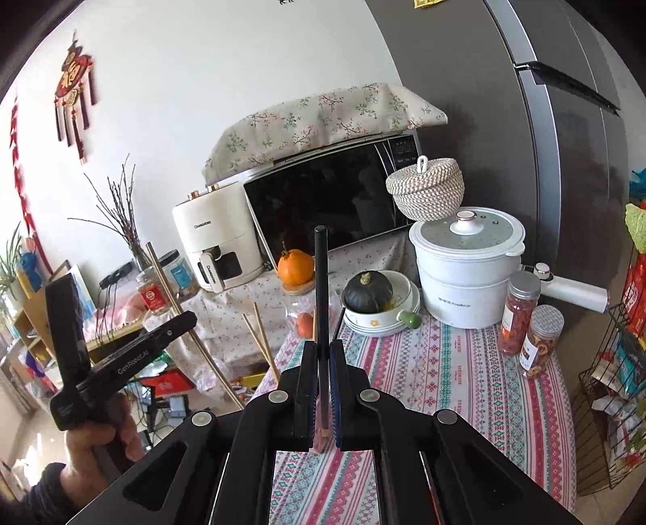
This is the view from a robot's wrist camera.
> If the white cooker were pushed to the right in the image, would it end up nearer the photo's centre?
No.
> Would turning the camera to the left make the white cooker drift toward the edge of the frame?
Yes.
